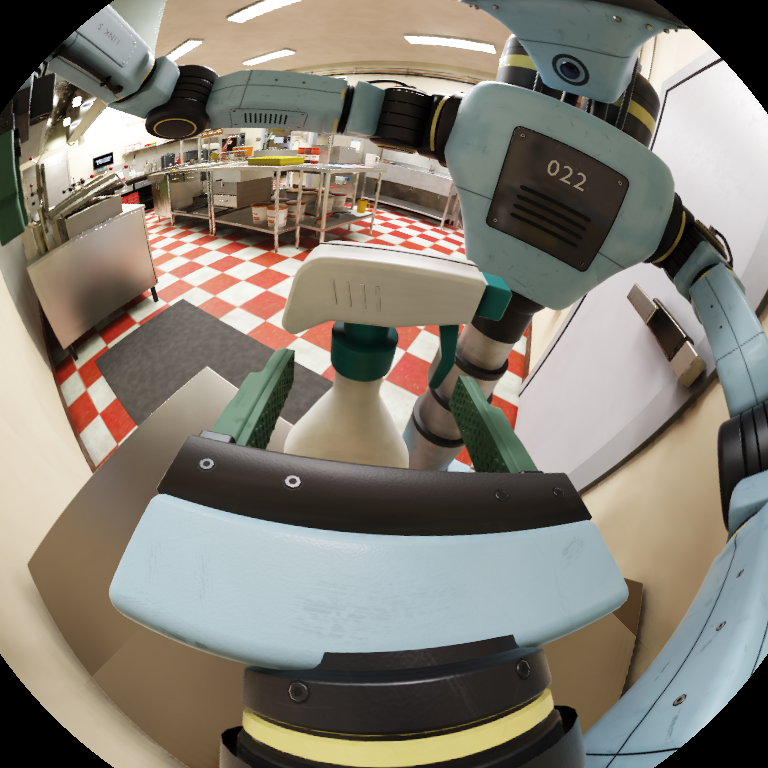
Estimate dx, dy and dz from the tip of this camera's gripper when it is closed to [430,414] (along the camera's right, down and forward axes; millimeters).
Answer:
(103, 68, 444)

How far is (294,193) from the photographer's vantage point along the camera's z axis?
292.8cm

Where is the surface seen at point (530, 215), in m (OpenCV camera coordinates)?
(0.167, -0.192, 0.253)

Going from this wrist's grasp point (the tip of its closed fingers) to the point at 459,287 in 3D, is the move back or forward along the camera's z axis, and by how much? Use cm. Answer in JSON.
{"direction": "back", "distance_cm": 5.0}

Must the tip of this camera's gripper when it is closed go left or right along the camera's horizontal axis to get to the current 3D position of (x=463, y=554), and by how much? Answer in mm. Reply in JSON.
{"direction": "right", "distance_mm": 20}

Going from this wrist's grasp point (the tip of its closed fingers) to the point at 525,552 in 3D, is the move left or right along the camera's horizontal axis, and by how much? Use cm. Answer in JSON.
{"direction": "right", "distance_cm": 3.5}

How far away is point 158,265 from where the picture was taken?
7.050ft

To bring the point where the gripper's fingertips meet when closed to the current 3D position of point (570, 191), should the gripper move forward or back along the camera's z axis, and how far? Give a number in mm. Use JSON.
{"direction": "forward", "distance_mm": 54}

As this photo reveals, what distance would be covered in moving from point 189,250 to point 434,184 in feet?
11.99

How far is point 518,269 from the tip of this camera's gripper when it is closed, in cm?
28.1

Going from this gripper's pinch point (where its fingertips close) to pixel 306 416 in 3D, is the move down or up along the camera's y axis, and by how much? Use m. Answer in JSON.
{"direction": "down", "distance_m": 0.026}

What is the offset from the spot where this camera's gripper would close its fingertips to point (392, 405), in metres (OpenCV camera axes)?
(0.048, 0.115, 1.316)

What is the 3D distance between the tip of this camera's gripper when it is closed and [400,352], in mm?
1633

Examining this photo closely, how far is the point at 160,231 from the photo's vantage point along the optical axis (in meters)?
2.87

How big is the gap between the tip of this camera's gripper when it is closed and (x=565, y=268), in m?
0.29

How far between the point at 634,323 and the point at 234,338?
1969 millimetres

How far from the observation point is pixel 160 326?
5.069ft

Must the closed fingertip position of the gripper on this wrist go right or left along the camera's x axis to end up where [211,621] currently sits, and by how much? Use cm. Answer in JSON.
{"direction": "left", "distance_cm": 2.2}

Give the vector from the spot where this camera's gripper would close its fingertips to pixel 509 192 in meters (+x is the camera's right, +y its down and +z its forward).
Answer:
(0.145, -0.212, 0.093)

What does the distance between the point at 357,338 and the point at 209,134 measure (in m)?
4.82
